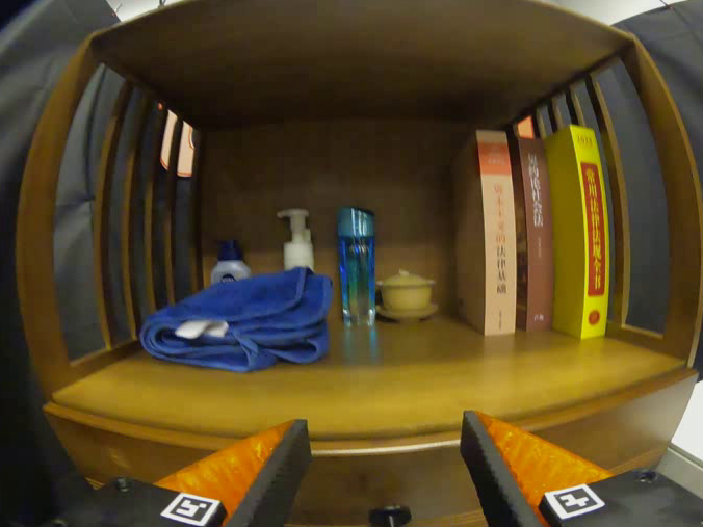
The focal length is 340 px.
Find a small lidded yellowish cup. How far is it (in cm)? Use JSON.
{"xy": [407, 293], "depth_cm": 45.8}
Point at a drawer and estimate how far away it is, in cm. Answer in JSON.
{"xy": [384, 493], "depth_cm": 16.6}
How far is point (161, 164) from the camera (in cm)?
37.1
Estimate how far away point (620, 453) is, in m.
0.187
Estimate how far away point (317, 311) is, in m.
0.326
